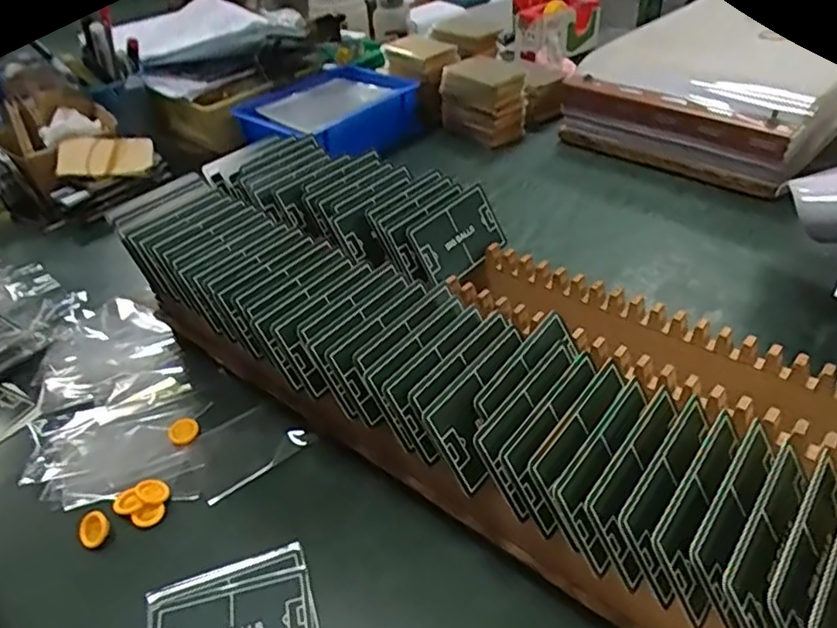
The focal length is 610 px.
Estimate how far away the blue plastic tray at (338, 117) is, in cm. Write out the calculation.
Edge pixels: (232, 116), (418, 100)
Real size ≈ 24.0 cm
Apparent size = √((418 − 232)² + (116 − 100)²) = 187 px
Depth = focal length × real size / apparent size = 610 × 24.0 / 187 = 78.3 cm
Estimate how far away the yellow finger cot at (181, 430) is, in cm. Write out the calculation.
Edge pixels: (167, 431), (200, 431)
Real size ≈ 2.4 cm
Apparent size = 200 − 167 = 33 px
Depth = focal length × real size / apparent size = 610 × 2.4 / 33 = 44.4 cm
